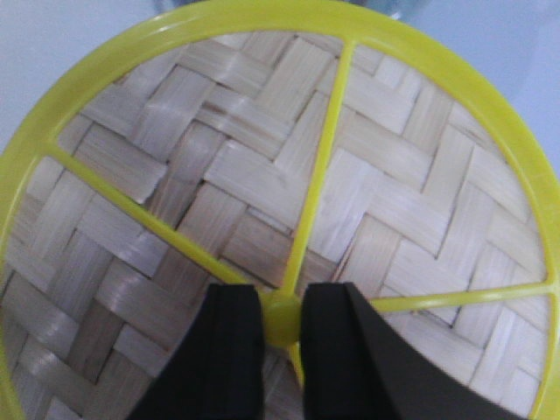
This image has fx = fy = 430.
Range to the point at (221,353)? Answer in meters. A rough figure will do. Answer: 0.09 m
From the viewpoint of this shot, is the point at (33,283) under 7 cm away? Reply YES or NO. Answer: NO
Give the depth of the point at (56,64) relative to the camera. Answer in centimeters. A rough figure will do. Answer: 31 cm
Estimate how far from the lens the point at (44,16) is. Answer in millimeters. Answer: 321 mm
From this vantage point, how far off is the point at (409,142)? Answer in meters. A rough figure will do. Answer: 0.15 m
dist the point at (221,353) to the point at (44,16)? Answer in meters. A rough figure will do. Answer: 0.33 m
